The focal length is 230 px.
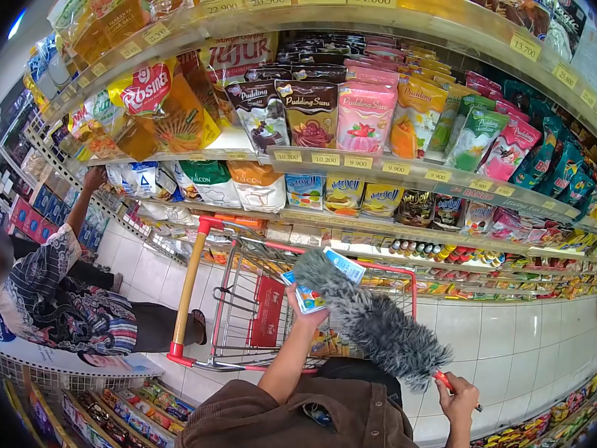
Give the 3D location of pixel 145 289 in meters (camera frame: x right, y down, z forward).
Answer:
(-1.391, 0.587, 1.671)

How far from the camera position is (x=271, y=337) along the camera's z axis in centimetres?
77.1

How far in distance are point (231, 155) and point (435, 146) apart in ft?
1.465

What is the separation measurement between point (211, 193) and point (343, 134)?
1.400 ft

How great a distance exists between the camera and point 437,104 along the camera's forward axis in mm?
280

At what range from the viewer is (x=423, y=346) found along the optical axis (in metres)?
0.363

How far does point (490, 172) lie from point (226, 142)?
23.41 inches

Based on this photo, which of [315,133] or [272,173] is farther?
[272,173]

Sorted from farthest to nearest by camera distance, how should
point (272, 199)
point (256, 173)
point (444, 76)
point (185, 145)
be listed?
1. point (272, 199)
2. point (256, 173)
3. point (185, 145)
4. point (444, 76)

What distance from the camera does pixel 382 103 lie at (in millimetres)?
288

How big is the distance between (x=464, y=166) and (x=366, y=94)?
0.808 ft

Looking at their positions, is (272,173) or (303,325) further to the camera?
(272,173)

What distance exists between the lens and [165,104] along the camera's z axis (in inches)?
13.82

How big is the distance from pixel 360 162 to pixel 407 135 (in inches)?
4.09

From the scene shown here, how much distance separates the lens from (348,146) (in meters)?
0.379

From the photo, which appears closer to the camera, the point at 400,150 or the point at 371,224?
the point at 400,150

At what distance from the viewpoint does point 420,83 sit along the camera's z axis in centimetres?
27.3

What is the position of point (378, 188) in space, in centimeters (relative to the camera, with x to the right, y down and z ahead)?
(20.1, -8.8, 54.9)

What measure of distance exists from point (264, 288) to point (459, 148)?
0.710m

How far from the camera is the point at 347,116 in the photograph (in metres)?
0.327

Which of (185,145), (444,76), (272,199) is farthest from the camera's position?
(272,199)

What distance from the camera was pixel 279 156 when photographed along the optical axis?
0.428 metres

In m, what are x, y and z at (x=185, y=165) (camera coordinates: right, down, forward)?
(-0.313, -0.160, 0.561)
